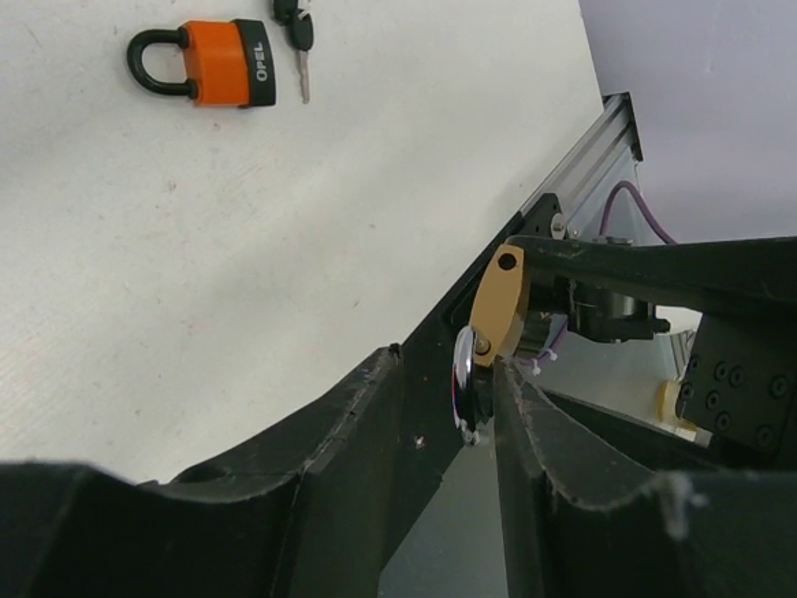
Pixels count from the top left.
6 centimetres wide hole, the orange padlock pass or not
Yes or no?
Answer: yes
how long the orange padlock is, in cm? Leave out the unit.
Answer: 7.1
